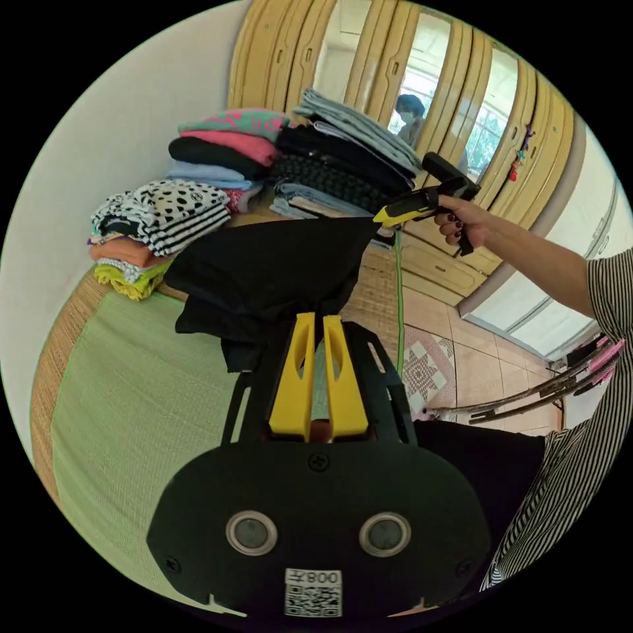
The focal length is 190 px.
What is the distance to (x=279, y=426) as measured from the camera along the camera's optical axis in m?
0.062

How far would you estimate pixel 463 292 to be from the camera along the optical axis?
1152 mm

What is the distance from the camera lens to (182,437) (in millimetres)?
219

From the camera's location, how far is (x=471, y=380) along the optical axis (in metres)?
1.009

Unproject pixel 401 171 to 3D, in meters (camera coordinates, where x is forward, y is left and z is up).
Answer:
(0.374, -0.224, 0.410)

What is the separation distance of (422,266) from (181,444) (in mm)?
1401

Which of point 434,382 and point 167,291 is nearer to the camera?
point 167,291

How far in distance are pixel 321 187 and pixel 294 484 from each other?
60.1cm

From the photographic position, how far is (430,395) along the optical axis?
0.907 metres

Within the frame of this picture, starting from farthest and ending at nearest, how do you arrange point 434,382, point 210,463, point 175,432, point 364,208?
point 434,382
point 364,208
point 175,432
point 210,463

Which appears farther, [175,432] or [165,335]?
[165,335]

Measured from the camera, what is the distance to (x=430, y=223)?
82.4 cm

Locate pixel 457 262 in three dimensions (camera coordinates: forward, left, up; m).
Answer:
(0.959, -0.898, 0.393)

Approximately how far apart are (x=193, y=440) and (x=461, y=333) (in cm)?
162.8

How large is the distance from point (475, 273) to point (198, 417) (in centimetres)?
154.4

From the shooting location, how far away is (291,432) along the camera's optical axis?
0.202ft

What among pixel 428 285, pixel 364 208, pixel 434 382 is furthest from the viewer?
pixel 428 285

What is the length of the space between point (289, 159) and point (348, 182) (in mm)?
196

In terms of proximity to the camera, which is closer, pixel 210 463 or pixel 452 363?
pixel 210 463

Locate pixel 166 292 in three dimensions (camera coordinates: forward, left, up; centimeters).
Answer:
(35.4, 36.4, 7.4)

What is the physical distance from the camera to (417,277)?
1.191 meters

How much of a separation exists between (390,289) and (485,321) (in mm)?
1418

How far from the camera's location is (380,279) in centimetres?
45.8
